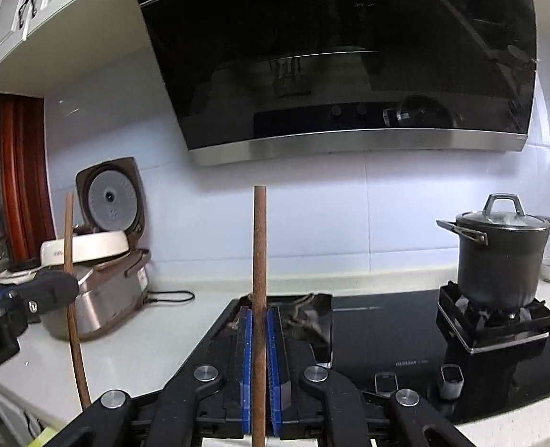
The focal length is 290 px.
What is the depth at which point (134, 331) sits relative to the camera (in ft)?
2.04

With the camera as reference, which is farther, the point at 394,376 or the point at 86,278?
the point at 86,278

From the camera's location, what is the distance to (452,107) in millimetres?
551

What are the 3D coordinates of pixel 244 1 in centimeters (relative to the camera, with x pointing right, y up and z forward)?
(-5.1, 44.5, 46.1)

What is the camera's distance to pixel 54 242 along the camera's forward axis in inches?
21.65

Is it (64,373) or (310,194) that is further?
(310,194)

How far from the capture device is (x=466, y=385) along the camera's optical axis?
0.33 metres

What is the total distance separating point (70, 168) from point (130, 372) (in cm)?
83.3

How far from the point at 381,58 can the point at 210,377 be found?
2.088ft

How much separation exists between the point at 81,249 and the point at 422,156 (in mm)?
887

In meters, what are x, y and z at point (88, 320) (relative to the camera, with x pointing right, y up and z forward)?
(-0.428, -0.218, 0.551)

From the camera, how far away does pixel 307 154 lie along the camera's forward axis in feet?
2.29

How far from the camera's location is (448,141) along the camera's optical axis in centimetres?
61.5

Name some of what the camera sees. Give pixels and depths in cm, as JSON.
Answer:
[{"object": "black stove", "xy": [467, 357], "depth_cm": 38.9}, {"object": "lidded pot", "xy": [496, 253], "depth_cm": 39.1}]

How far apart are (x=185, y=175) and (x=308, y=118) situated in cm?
40.5

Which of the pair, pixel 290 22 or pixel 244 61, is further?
pixel 244 61

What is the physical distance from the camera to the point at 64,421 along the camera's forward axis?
11.70 inches

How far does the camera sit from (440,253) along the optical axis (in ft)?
2.45
